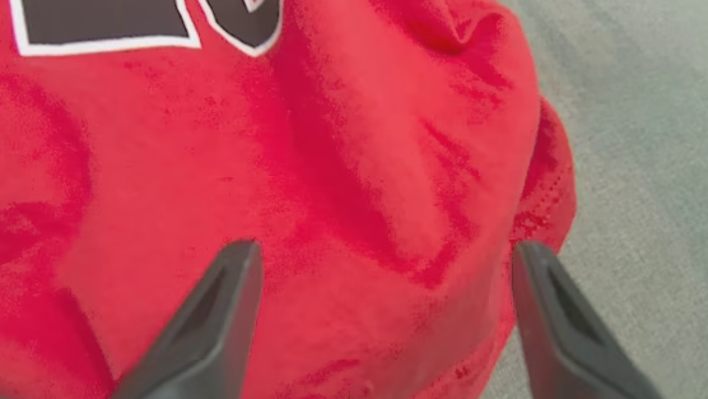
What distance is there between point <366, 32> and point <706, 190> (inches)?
8.0 inches
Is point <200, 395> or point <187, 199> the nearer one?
point <200, 395>
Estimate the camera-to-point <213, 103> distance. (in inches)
6.9 inches
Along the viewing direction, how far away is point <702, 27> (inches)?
16.4 inches
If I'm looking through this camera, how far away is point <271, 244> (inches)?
6.1 inches
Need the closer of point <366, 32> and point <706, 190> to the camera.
point <366, 32>
